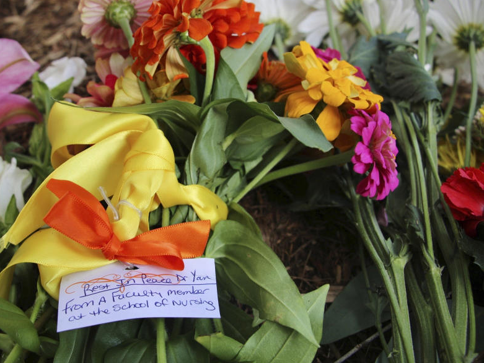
For this image, determine the depth of the yellow ribbon.
A: 612 mm
B: 377 mm
B: 377 mm

For this image, determine the depth of the white handwritten note.
A: 187 mm
B: 348 mm
B: 348 mm

For this image, determine the depth of the orange ribbon bow at 102,236.
A: 625 mm
B: 192 mm
C: 347 mm
C: 347 mm

For this image, determine the depth of the spot at pixel 160,210.
A: 389 mm
B: 674 mm
A: 389 mm

